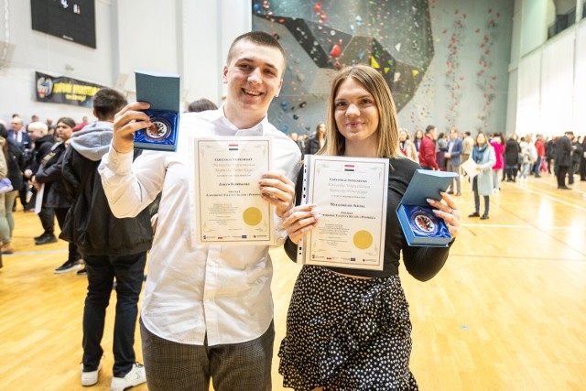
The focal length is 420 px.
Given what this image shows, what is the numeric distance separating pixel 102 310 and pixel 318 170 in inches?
75.9

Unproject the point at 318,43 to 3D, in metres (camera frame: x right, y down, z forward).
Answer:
(1.07, -6.47, 17.98)

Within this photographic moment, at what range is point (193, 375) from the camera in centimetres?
139

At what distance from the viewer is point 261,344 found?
1457 millimetres

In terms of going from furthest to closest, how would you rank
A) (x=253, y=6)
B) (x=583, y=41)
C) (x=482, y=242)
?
(x=253, y=6)
(x=583, y=41)
(x=482, y=242)

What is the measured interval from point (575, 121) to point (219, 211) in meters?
17.0

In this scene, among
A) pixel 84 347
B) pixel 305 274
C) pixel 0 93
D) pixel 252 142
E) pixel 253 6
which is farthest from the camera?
pixel 253 6

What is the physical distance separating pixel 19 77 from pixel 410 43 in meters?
15.3

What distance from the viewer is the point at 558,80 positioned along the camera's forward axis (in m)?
16.2

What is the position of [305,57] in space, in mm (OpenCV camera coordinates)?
(529, -5918, 18078)

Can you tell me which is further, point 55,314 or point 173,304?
point 55,314

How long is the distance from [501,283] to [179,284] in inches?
160

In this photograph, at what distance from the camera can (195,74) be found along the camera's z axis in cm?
1455

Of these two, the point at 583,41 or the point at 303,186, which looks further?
the point at 583,41

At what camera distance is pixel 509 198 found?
35.3 ft

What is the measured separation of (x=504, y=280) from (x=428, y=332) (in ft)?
5.61

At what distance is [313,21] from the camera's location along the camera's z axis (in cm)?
1797

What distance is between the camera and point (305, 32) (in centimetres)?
1797

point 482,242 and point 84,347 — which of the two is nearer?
point 84,347

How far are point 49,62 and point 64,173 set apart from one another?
26.9ft

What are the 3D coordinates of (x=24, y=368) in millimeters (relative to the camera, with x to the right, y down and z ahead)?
(-1776, 1144, 2791)

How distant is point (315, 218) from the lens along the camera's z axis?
53.4 inches

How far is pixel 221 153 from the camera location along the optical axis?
1309mm
